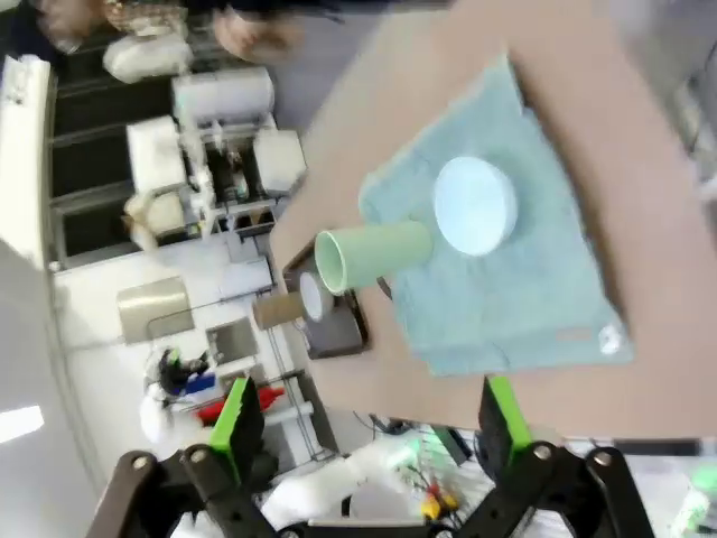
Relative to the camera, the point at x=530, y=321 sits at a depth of 46.8 centimetres.
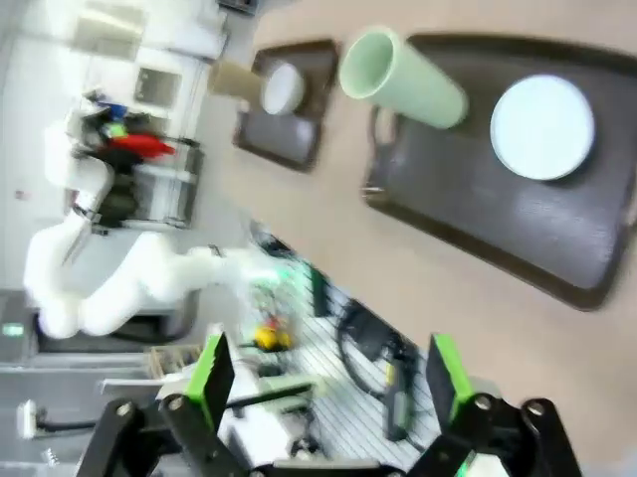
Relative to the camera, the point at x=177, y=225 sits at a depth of 471.7 centimetres.
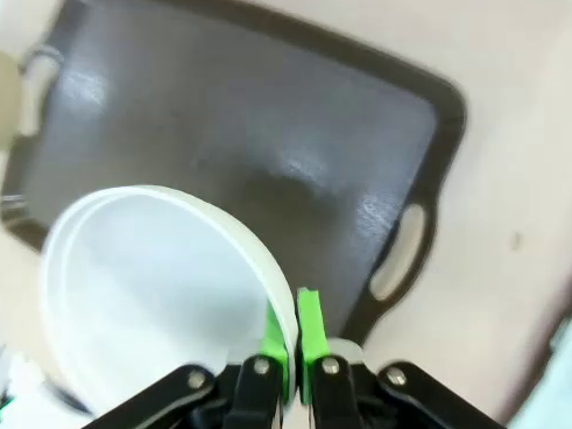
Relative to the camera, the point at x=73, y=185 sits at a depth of 38.4 centimetres.
